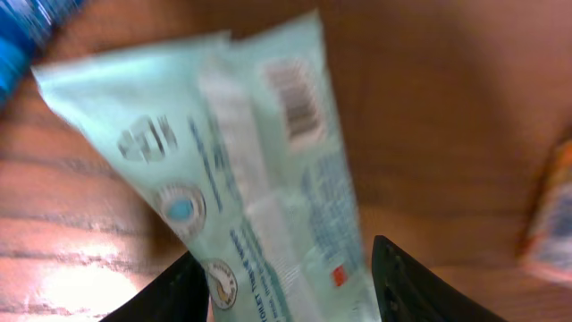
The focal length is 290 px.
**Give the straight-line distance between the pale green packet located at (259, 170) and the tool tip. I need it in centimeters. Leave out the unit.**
3.4

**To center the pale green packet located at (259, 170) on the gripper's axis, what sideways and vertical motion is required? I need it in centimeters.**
left 0.9, up 2.3

